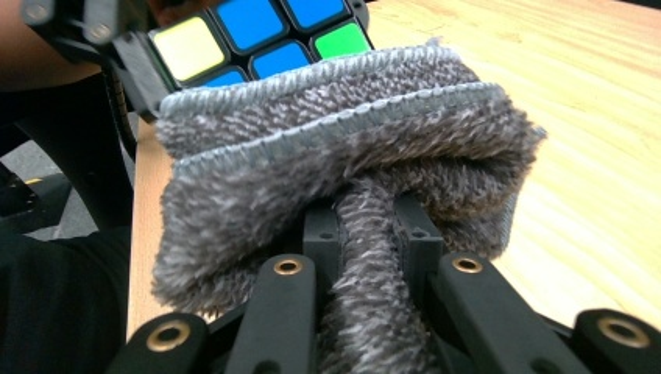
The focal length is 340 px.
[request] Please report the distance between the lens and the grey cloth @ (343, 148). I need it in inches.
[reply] 3.2 in.
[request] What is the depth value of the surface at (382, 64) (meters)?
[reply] 0.091 m.
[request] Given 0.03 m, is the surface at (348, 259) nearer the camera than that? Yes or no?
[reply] No.
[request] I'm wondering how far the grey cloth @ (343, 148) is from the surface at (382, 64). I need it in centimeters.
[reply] 2.8 cm.
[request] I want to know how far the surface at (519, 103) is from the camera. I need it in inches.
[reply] 11.4 in.
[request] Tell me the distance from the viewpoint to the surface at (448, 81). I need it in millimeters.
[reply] 92 mm.
